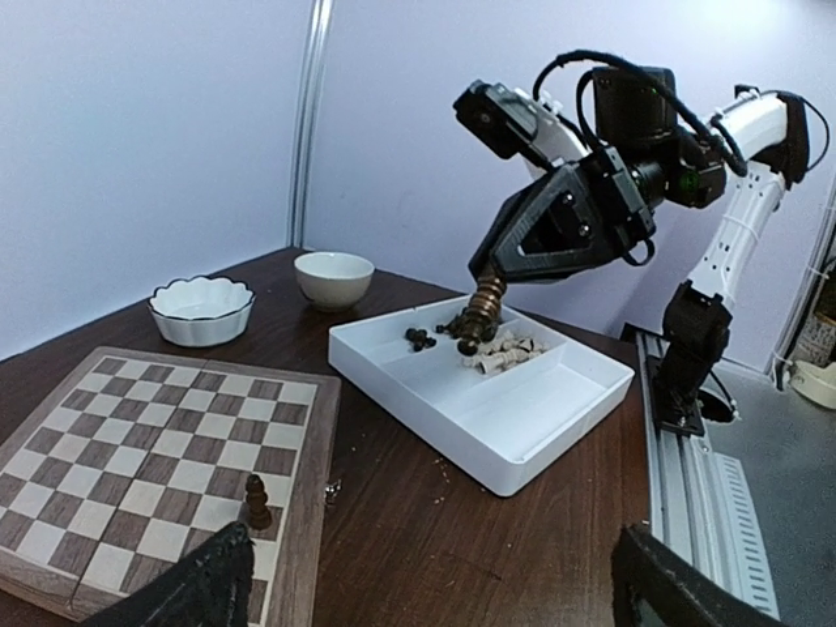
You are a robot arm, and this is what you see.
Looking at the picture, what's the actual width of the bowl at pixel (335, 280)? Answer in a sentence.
The true width of the bowl at pixel (335, 280) is 100 millimetres.
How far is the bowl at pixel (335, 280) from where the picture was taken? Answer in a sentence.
Measured from the camera, the bowl at pixel (335, 280) is 573 millimetres away.
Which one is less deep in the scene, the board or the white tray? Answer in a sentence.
Between the board and the white tray, the one more in the foreground is the board.
